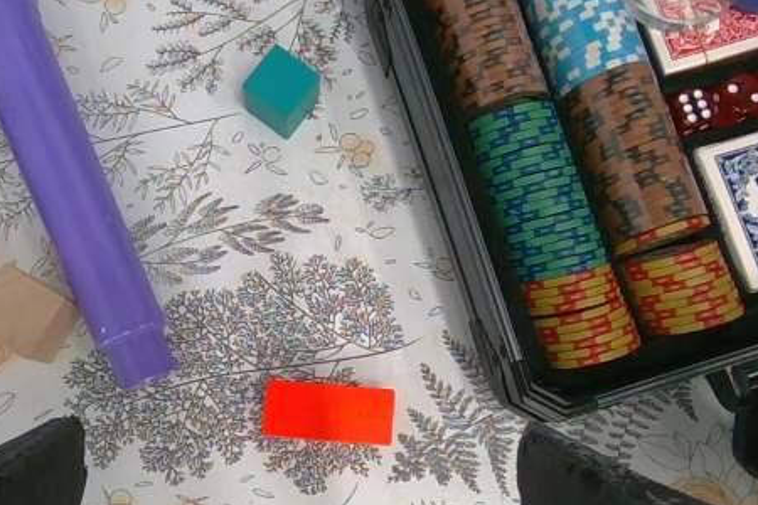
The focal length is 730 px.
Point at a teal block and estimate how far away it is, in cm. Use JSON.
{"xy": [280, 88], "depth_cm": 31.4}
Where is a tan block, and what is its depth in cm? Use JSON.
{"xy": [21, 312], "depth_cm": 29.7}
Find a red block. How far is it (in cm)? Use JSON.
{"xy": [329, 409], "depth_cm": 30.8}
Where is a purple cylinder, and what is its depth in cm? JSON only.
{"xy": [41, 148], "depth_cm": 30.3}
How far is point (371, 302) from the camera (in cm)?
32.9
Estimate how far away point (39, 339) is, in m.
0.299
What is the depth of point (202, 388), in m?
0.324
